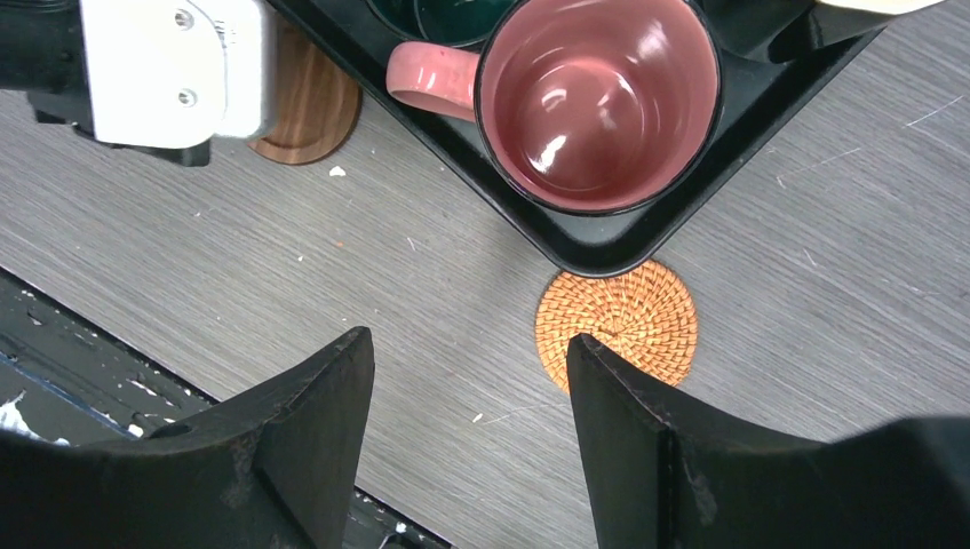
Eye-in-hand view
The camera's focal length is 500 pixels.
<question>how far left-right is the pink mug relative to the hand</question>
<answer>7.2 cm right</answer>
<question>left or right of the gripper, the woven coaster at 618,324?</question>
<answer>right</answer>
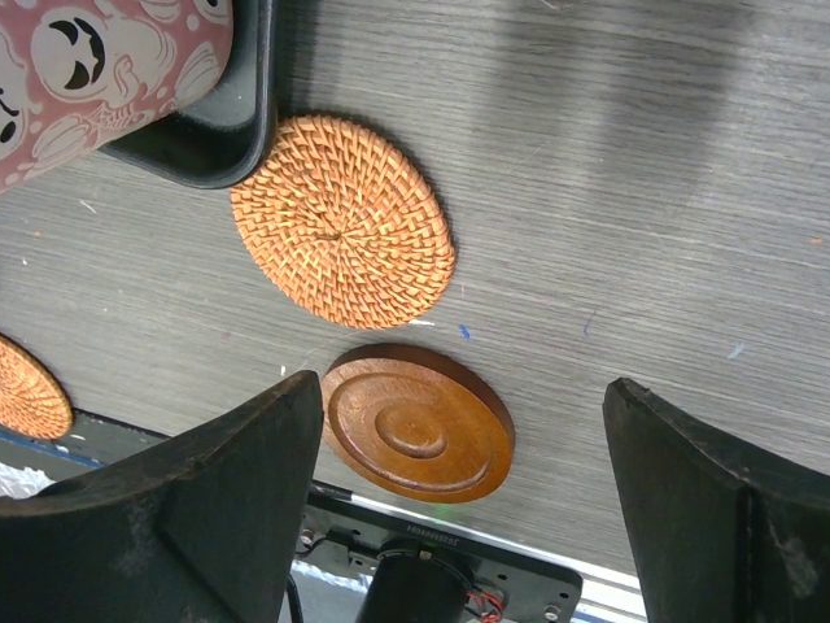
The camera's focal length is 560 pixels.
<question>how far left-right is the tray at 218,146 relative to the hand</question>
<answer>9.8 cm left</answer>
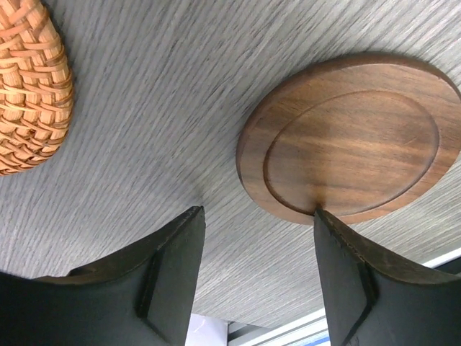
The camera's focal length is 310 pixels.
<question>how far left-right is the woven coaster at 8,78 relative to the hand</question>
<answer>7.4 cm left</answer>
